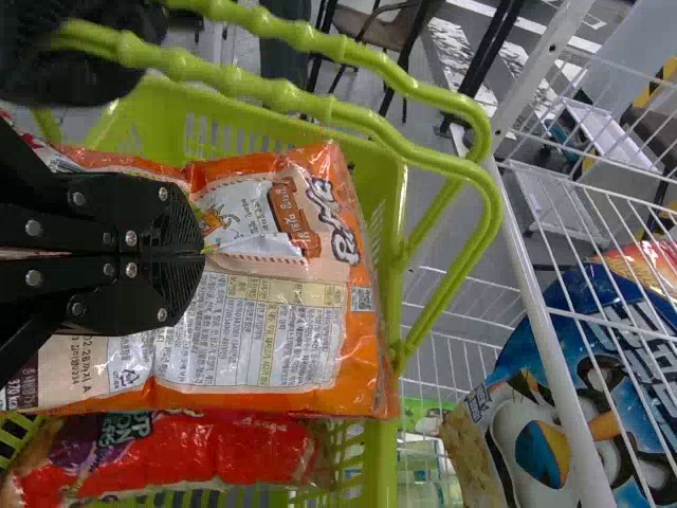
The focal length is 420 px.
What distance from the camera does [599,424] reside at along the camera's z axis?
0.33 meters

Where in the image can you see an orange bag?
[281, 329]

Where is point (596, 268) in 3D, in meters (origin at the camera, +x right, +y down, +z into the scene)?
(0.235, 0.016, 0.385)

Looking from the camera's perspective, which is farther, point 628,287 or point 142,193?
point 628,287

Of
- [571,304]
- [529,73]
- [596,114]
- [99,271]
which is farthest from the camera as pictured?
[596,114]

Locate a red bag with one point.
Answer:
[212,460]

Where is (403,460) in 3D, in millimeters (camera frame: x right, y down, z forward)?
(91, 317, 627)

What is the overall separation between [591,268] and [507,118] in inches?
6.57

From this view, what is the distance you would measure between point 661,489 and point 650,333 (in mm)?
110

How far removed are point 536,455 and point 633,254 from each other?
0.20 metres

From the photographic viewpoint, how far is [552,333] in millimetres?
238

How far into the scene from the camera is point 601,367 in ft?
1.13

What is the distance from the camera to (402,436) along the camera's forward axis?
2.079ft

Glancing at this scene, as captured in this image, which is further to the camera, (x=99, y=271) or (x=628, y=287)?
(x=628, y=287)

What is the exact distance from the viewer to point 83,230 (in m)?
0.11

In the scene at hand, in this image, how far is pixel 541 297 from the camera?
258mm

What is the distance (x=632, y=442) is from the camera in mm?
307

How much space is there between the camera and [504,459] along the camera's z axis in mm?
387

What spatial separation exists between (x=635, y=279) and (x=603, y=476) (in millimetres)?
241
